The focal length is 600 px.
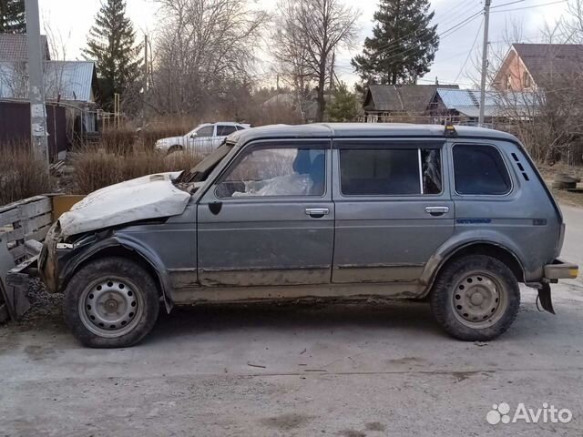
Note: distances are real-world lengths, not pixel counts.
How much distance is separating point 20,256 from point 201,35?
34.4 metres

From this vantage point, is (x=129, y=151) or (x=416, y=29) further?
(x=416, y=29)

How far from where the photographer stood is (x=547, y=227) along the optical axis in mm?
5301

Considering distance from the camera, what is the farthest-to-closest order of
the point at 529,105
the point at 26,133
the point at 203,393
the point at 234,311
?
the point at 529,105, the point at 26,133, the point at 234,311, the point at 203,393

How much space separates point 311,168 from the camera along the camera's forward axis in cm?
526

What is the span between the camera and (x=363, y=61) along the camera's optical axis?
6512 cm

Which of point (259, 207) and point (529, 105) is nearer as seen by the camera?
point (259, 207)

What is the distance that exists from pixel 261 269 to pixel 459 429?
2.09m

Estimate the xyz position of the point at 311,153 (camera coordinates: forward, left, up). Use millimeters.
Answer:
(5270, -173, 576)

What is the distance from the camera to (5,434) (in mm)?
3611

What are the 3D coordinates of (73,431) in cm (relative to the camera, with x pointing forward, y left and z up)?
(367, 134, -131)

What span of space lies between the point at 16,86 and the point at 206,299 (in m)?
29.1

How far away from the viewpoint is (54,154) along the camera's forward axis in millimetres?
18328

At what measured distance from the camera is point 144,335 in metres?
5.05

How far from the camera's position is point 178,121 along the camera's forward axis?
24.8 m

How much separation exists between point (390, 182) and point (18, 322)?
3.69 meters

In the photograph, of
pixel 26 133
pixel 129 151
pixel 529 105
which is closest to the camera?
pixel 129 151

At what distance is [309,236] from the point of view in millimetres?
5109

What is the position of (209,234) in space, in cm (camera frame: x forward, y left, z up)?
(500, 68, -13)

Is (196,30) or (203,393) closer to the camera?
(203,393)

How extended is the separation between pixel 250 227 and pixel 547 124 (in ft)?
74.8

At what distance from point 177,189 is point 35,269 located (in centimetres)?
150

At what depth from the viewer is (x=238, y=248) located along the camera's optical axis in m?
5.05
